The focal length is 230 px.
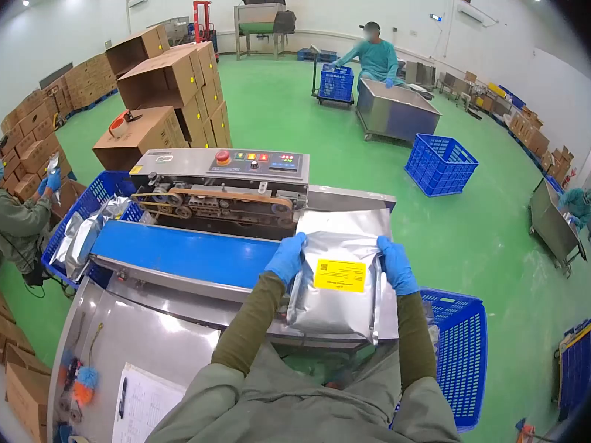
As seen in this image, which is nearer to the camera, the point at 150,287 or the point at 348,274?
the point at 348,274

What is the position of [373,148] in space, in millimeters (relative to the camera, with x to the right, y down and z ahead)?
(839, -783, 2255)

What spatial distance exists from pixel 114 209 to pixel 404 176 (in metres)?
2.278

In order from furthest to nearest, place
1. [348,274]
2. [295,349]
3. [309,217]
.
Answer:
[295,349]
[309,217]
[348,274]

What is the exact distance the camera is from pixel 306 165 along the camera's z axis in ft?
1.975

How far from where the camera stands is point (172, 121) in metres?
0.936

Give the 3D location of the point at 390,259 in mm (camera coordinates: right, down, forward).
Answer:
(199, 78, 440)

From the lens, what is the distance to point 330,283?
16.64 inches

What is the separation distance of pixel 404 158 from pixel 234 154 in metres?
2.038

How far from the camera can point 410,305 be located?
393 millimetres

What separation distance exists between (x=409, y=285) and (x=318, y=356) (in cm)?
70.6

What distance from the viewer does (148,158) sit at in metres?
0.611

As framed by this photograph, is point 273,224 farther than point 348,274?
Yes

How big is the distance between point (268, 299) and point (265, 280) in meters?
0.036

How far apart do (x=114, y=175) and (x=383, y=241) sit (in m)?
1.305

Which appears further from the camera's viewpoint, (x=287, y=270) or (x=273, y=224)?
(x=273, y=224)

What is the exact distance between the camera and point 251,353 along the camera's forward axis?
350 mm

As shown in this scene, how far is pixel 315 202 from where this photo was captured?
0.910m

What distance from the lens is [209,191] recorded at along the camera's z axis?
1.812 feet

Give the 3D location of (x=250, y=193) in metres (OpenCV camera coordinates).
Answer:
(-0.112, -0.070, 0.555)

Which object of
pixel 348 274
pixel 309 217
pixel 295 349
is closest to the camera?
pixel 348 274

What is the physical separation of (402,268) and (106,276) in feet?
3.015

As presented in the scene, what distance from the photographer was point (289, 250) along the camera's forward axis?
463 millimetres
